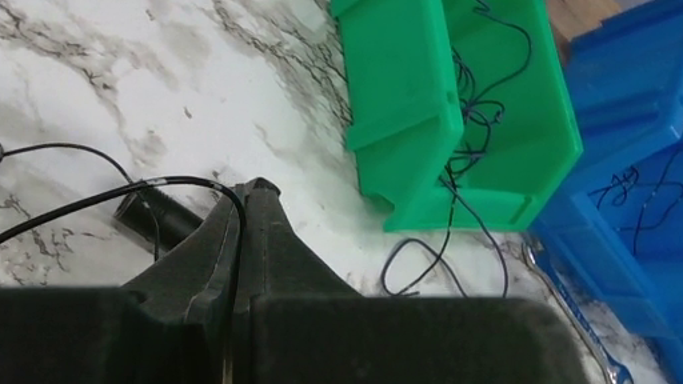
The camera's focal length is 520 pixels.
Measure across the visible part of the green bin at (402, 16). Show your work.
True span ~ 13.2 cm
Edges: (349, 91), (551, 38)
Span in the image = sqrt((551 - 349)**2 + (91 - 38)**2) = 209 px
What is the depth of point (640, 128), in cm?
31.8
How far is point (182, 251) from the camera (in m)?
0.096
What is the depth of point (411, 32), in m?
0.275
